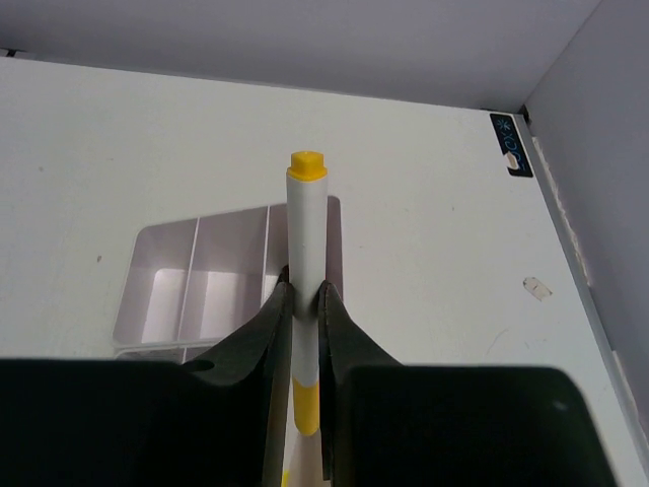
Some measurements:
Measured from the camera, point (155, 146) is 425 millimeters away.
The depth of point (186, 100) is 465 millimeters.
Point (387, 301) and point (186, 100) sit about 328 millimeters from each other.
